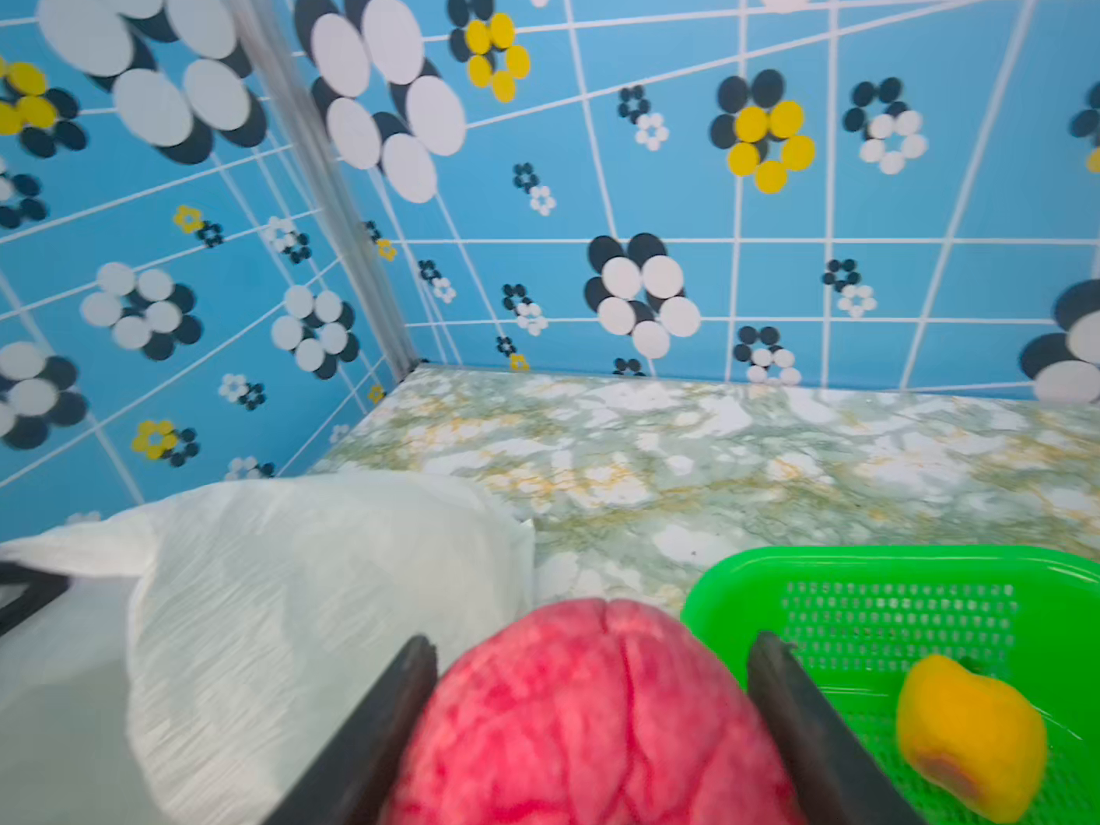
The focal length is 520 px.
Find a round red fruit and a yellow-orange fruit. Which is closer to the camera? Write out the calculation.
Round red fruit: at (596, 738), depth ~ 6.5 cm
Yellow-orange fruit: at (968, 738), depth ~ 27.3 cm
Comparison: 6.5 < 27.3
Closer: round red fruit
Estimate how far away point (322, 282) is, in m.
0.82
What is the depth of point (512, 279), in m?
0.77
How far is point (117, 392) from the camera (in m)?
0.60
